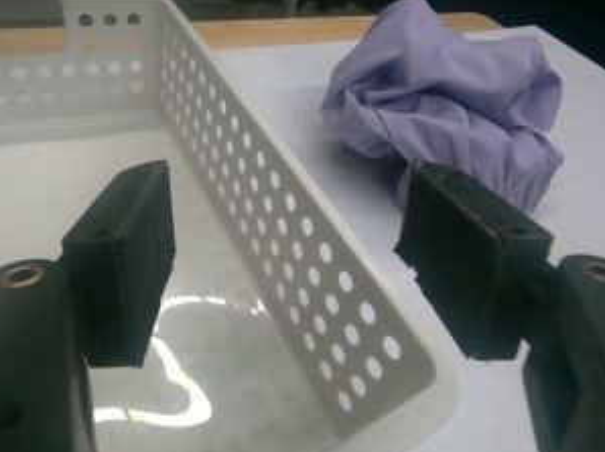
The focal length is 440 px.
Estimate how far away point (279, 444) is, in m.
0.192
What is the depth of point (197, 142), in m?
0.277
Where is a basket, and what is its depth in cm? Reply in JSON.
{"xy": [297, 373], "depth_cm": 21.5}
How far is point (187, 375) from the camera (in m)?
0.205
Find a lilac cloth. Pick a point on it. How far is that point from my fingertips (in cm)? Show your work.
Where the fingertips would meet: pixel (285, 204), depth ≈ 10.8 cm
Lilac cloth: pixel (441, 98), depth ≈ 28.6 cm
Forward = object depth - fingertip depth = 28.6 - 10.8 = 17.8 cm
Right of the fingertips ≈ 10.9 cm
Down from the fingertips ≈ -7.7 cm
Total distance = √(forward² + right² + down²) = √(17.8² + 10.9² + (-7.7)²) = 22.2 cm
